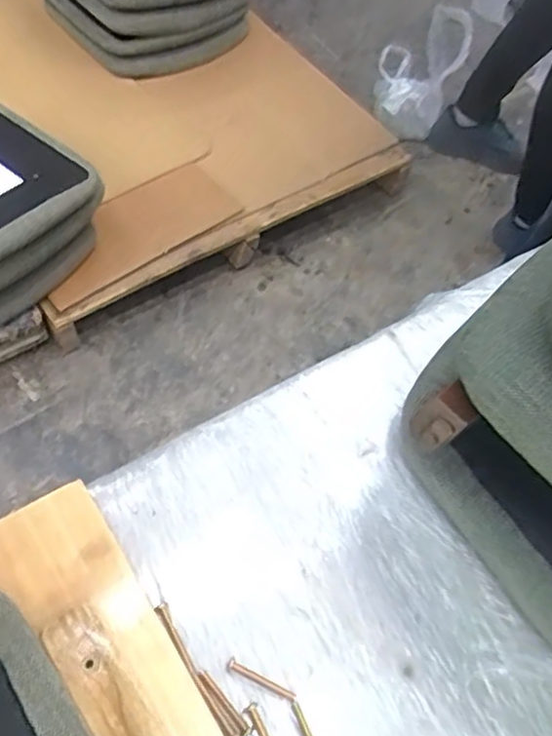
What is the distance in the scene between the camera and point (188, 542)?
51.0 centimetres

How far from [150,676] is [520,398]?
300 millimetres

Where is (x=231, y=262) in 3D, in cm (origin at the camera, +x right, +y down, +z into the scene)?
(-10.5, -24.6, 157.5)

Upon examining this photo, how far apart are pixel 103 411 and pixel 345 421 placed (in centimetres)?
90.4

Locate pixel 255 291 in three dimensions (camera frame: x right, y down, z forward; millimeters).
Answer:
(-51, -180, 1596)

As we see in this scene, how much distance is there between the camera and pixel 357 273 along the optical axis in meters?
1.639

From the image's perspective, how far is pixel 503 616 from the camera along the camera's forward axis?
1.633ft

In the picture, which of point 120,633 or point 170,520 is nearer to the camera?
point 120,633

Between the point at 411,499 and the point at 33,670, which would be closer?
the point at 33,670

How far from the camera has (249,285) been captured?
1603 mm

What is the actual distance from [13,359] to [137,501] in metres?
0.995

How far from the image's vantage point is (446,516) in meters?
0.529

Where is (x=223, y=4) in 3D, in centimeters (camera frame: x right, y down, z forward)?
(-12.6, -86.7, 163.1)

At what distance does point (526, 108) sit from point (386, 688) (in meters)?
1.898

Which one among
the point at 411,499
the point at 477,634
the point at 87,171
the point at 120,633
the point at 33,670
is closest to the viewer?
the point at 33,670

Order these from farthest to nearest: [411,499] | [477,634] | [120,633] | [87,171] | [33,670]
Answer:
1. [87,171]
2. [411,499]
3. [477,634]
4. [120,633]
5. [33,670]

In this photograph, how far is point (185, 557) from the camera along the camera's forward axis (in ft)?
1.656

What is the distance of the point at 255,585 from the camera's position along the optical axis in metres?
0.494

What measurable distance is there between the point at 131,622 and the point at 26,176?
3.377ft

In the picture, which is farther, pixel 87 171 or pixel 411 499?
pixel 87 171

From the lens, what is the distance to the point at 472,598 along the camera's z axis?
1.654ft

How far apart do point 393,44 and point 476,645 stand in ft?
6.079

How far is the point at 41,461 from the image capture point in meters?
1.309
